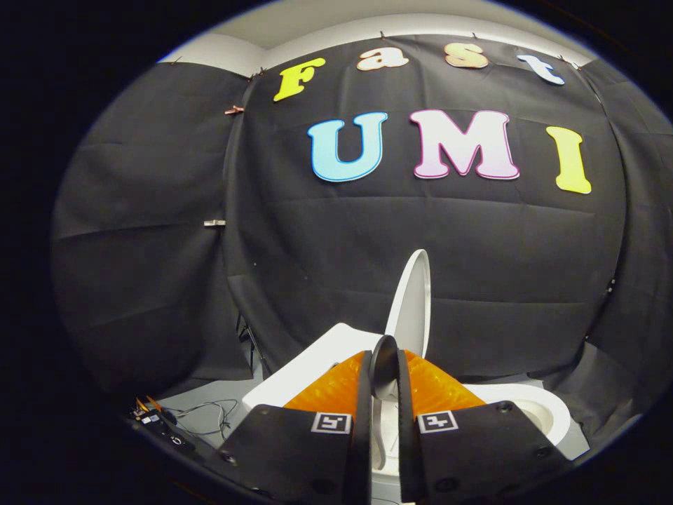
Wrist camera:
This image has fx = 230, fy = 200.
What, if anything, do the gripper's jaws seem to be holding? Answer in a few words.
A dark, rounded end of something

Depth comparison between point <455, 160> and the square black-and-white marker seen at <331, 422>: which is farther?
Point <455, 160>.

How far is point <489, 179> from where the picture was taken? In cm, please.
58.0 centimetres.

I'd like the distance from the camera to the small clip seen at <214, 223>. In cm, please.
106.9 centimetres.

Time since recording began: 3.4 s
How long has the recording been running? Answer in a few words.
3.4 seconds

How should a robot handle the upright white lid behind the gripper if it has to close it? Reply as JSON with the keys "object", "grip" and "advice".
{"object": "upright white lid", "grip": "light contact near the top edge", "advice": "Swing it down slowly about its lower edge and don't let it slam."}

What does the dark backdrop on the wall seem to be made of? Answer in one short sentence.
It seems to be made of black fabric.

how far away is the small clip seen at <214, 223> from point <425, 179>
In cm, please.
100.6 centimetres.

